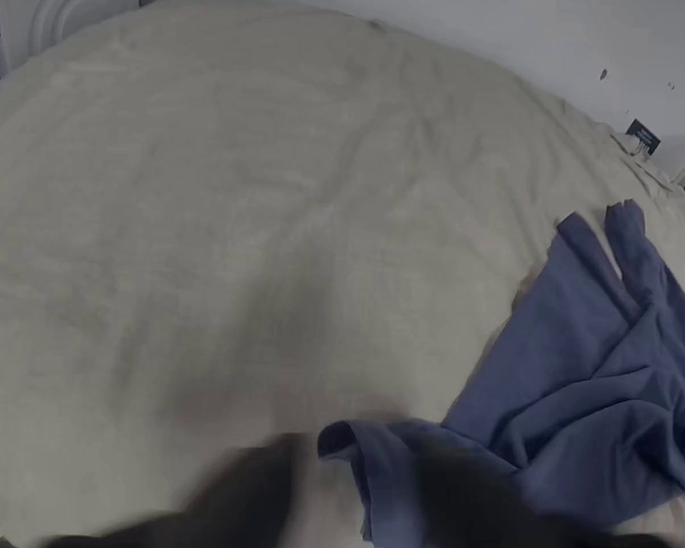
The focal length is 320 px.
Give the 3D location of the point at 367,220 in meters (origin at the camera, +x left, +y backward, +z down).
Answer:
(-0.018, -0.231, -0.039)

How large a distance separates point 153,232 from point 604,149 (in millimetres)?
916

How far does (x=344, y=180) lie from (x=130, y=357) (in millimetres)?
194

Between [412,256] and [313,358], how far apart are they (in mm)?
102

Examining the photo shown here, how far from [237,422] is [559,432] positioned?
185 mm

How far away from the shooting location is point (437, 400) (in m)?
0.166

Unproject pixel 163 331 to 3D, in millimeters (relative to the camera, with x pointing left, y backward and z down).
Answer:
(97, -157, 29)

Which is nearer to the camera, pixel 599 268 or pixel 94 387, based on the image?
pixel 94 387

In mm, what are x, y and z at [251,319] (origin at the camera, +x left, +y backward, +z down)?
(50, -171, 24)

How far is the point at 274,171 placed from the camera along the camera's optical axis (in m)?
0.243

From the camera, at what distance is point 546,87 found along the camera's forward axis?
0.841m

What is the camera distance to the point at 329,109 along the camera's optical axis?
1.034ft

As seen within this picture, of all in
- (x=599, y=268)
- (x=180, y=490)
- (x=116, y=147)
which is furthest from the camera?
(x=599, y=268)

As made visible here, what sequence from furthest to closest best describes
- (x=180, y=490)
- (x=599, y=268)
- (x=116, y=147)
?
(x=599, y=268), (x=116, y=147), (x=180, y=490)

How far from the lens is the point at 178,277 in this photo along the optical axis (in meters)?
0.176

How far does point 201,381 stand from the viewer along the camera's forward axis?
147 millimetres

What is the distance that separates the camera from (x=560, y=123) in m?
0.565

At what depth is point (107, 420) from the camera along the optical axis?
124 millimetres

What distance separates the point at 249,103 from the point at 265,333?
25.1 cm

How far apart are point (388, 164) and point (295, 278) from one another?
0.147 metres

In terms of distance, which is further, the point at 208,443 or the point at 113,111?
the point at 113,111

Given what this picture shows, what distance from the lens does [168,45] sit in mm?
386
